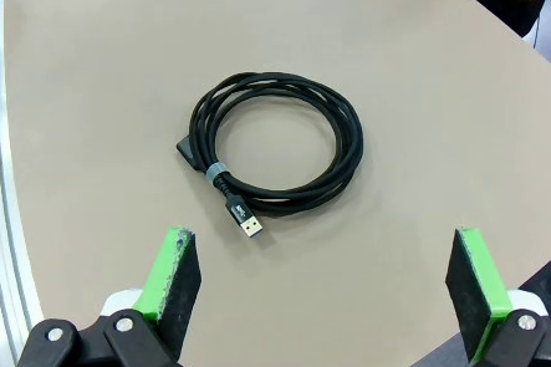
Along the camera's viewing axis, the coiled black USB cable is 339mm out.
